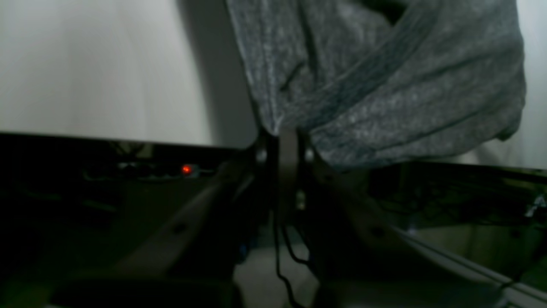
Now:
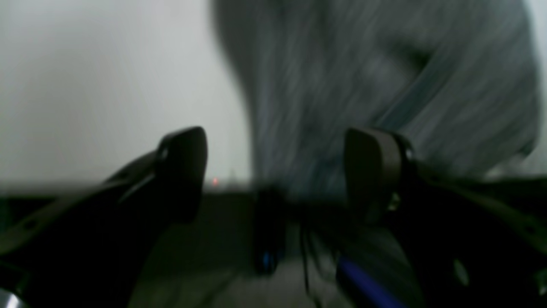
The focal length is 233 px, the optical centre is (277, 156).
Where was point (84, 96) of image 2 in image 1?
out of view
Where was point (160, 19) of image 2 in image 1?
out of view
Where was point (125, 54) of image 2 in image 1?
out of view
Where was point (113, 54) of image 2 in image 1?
out of view
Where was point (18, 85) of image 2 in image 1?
out of view
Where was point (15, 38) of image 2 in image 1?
out of view
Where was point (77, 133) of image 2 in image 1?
out of view
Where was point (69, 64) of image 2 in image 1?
out of view
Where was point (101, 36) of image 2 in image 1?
out of view
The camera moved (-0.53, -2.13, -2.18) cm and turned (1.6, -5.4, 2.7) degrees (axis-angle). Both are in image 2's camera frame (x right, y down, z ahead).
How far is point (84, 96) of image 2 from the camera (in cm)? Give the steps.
Same point in image 1: out of view, so can't triangulate
Depth by eye ≈ 12.3 cm
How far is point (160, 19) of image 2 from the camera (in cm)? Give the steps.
Same point in image 1: out of view, so can't triangulate
Depth by eye ≈ 13.0 cm
